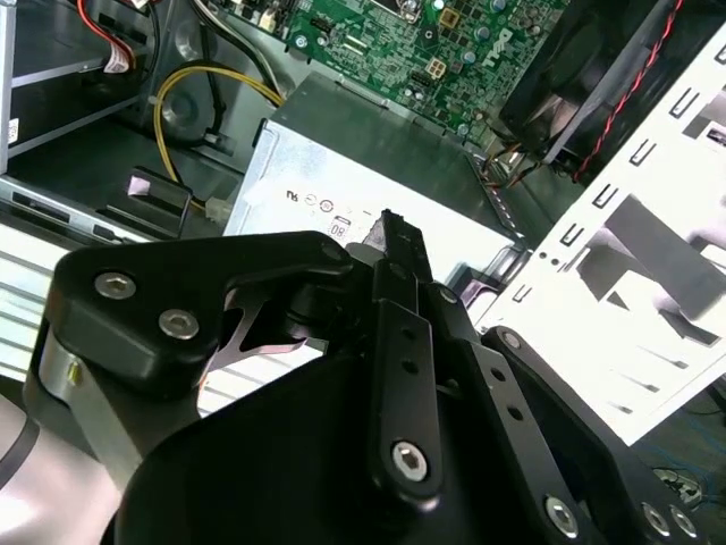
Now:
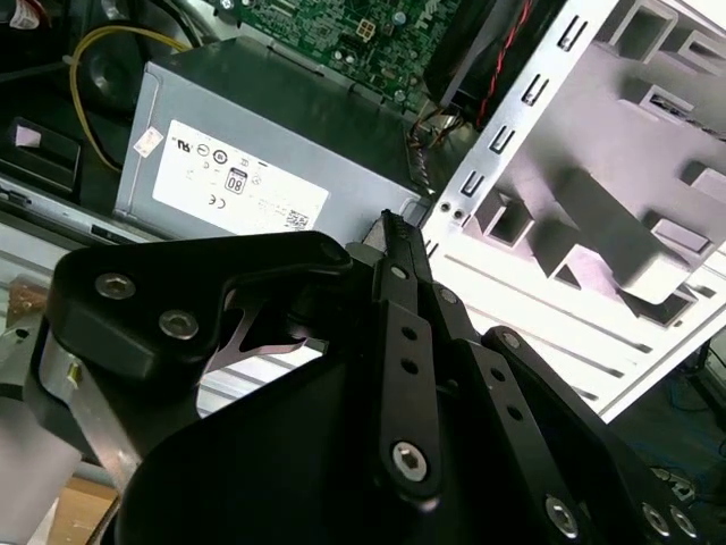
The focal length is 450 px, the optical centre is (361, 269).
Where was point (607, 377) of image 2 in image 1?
[643, 392]
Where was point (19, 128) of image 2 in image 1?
[133, 179]
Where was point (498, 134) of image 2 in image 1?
[602, 191]
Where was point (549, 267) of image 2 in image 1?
[600, 291]
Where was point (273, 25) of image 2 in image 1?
[344, 62]
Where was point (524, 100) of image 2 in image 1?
[631, 161]
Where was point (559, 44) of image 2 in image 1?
[671, 112]
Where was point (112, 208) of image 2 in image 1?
hidden
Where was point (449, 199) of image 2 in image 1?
[548, 248]
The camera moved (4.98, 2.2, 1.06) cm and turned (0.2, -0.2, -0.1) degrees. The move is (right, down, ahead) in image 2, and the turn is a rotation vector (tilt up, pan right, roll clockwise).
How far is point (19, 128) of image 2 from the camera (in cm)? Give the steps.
Match in image 1: (133, 179)
Lens distortion: small
Corrected for the turn = (133, 179) rotated by (-0.2, 0.2, 0.1) degrees = (135, 180)
Disparity in x = 135 − 19 = 116 px
Pixels from centre = 135 − 361 = -226 px
Depth = (focal length × move right − pixels from centre × move ahead) ÷ disparity = (450 × 4.98 − (-226) × 1.06) ÷ 116 = (2241 − (-239.56)) ÷ 116 = 2480.56 ÷ 116 = 21.4 cm
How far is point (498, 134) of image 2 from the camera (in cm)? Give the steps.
Match in image 1: (602, 191)
Lens distortion: small
Corrected for the turn = (602, 191) rotated by (-0.2, 0.2, 0.1) degrees = (604, 193)
Disparity in x = 604 − 498 = 106 px
Pixels from centre = 604 − 361 = 243 px
Depth = (focal length × move right − pixels from centre × move ahead) ÷ disparity = (450 × 4.98 − 243 × 1.06) ÷ 106 = (2241 − 257.58) ÷ 106 = 1983.42 ÷ 106 = 18.7 cm
